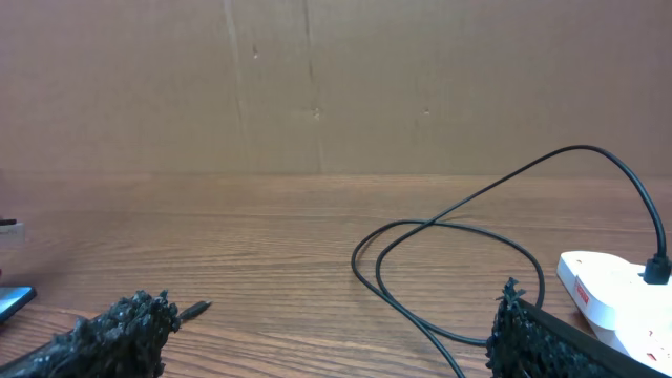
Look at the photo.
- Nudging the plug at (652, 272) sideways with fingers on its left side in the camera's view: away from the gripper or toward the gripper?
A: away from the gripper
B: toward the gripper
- A
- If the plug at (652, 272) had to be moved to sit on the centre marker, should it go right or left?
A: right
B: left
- B
